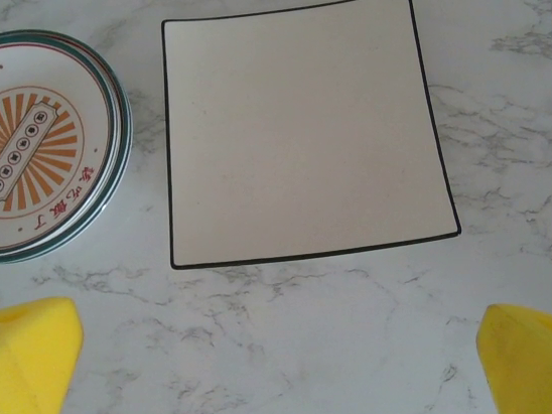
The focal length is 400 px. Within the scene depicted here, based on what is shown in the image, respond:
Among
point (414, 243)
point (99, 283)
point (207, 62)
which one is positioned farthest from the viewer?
point (207, 62)

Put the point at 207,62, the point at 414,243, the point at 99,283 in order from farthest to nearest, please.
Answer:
the point at 207,62 > the point at 99,283 > the point at 414,243

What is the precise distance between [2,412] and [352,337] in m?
0.257

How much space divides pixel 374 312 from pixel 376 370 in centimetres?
4.1

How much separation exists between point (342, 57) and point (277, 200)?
0.455ft

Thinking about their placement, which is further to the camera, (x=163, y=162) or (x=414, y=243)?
(x=163, y=162)

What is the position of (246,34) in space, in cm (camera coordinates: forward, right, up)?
(34.4, -2.6, 15.2)

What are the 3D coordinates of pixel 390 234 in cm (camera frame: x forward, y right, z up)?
(30.5, 8.8, -2.1)

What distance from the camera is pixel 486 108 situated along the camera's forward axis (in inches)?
12.85

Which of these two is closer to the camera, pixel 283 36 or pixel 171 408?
pixel 171 408

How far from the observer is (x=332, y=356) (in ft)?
0.969

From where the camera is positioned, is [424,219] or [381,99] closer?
[424,219]

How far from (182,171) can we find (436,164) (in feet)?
0.672

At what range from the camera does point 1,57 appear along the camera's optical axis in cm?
32.7

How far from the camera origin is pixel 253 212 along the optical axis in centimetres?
31.7

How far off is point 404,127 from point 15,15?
383 millimetres

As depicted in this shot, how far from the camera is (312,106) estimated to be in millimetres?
336

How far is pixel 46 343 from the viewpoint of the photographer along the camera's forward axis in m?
0.084

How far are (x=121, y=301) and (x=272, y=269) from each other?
12.3 cm

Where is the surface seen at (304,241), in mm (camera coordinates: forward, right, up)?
(310, 22, -27)

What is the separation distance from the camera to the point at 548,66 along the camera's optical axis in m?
0.330

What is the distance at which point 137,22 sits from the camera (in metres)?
0.365

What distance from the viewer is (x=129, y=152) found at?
313 mm
